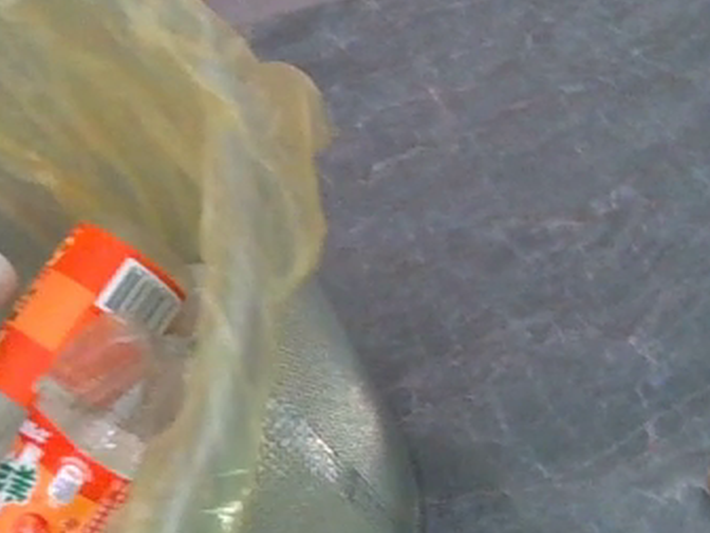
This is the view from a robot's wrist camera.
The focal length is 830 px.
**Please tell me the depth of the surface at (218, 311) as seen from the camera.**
15.2 cm

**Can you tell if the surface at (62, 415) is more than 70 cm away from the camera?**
No

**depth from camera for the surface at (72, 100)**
28.9 cm

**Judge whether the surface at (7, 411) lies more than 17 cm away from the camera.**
Yes

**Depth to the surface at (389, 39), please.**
55.2 cm

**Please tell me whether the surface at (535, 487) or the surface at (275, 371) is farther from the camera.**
The surface at (535, 487)

